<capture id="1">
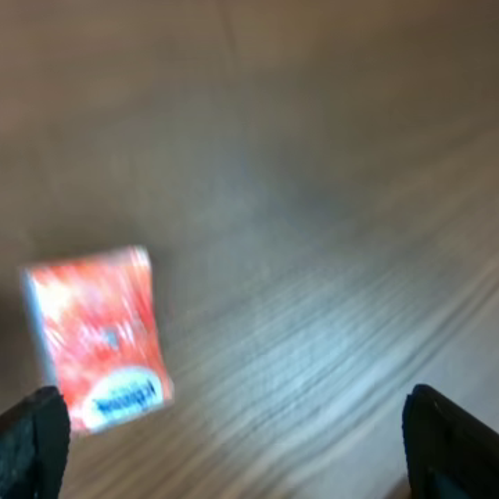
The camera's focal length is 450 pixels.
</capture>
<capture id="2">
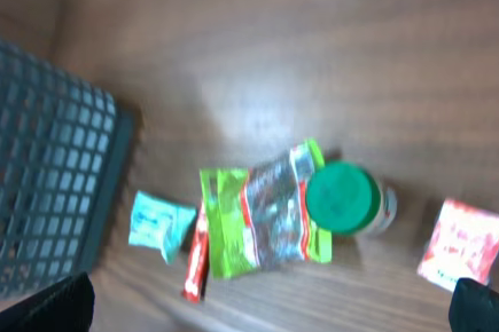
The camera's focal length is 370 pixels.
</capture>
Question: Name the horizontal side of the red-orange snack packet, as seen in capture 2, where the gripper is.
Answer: Left.

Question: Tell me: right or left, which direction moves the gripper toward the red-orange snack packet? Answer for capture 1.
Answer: Left.

